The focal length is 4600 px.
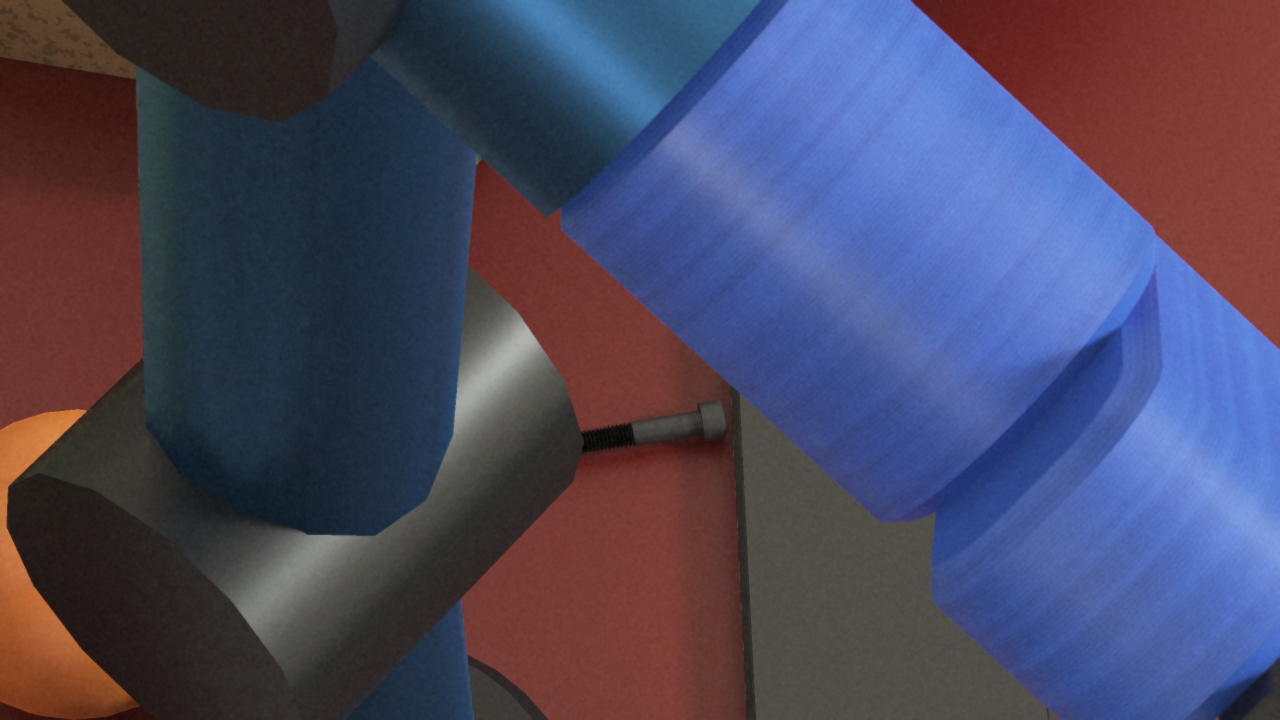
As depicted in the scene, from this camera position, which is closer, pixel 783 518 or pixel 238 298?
pixel 238 298

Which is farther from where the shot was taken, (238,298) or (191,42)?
(238,298)

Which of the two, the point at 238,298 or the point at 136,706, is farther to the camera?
the point at 136,706

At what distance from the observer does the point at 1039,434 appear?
634 mm

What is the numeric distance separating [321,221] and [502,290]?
35.8 centimetres

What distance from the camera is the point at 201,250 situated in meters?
0.77

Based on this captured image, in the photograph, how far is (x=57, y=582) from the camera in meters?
0.88

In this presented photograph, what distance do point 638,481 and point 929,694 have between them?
0.305 feet

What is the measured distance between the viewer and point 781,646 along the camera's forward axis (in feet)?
3.41

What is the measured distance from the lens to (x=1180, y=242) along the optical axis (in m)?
1.12

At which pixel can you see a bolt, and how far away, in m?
(660,429), 1.078 m

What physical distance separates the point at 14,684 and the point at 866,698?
0.19m

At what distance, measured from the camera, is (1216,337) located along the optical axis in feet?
2.20

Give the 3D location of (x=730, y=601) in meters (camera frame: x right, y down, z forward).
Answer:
(0.021, 0.056, 1.057)

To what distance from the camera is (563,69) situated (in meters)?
0.63

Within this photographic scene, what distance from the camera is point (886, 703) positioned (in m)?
1.03

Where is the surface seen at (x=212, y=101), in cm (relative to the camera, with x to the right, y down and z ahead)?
(-6.1, -3.7, 65.8)

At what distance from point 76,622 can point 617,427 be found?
0.712 ft
